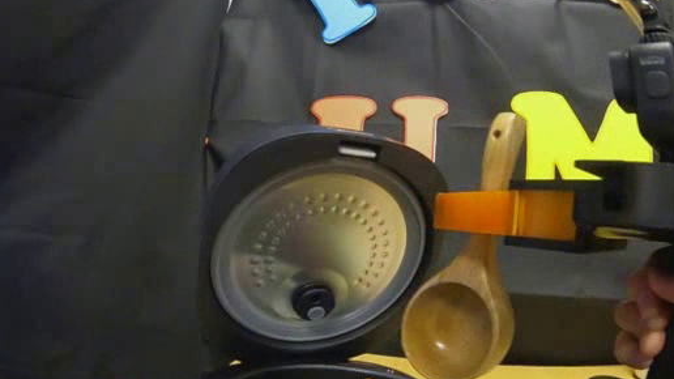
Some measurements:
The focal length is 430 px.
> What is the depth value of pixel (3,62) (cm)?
58.7 cm.
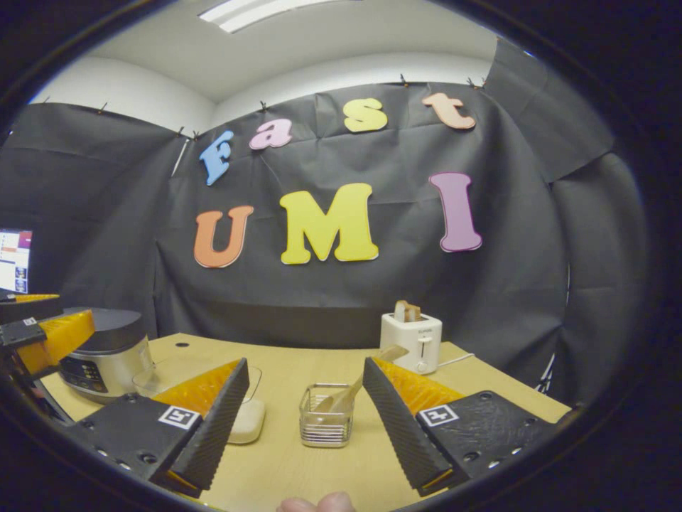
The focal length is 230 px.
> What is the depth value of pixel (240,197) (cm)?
99.3 cm.
